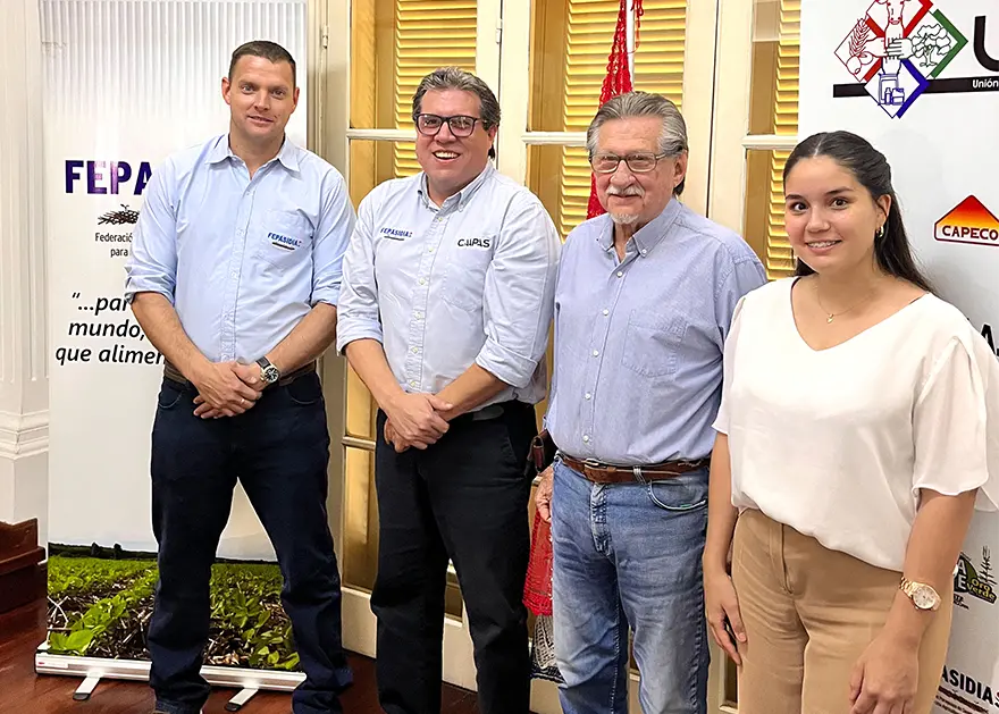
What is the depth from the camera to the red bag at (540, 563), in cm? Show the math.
Edges: (538, 512), (536, 616)
True size across the line of sight: about 24.1 cm
Apparent size = sqrt((538 - 536)^2 + (616 - 512)^2) = 104 px
Focal length: about 1070 px
Depth = focal length * true size / apparent size = 1070 * 24.1 / 104 = 248.0 cm
